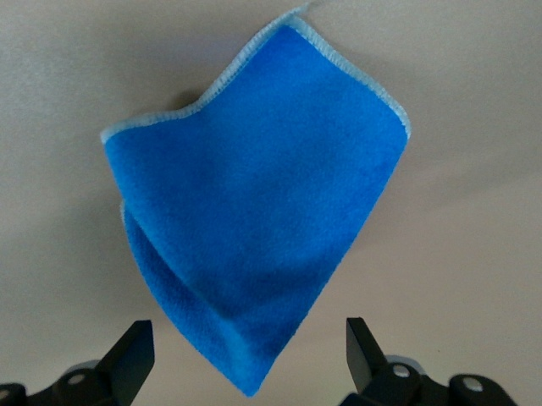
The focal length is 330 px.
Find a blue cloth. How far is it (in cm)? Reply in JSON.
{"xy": [251, 186], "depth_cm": 15.3}
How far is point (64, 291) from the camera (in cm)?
25.0
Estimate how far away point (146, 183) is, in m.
0.15
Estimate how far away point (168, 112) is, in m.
0.17
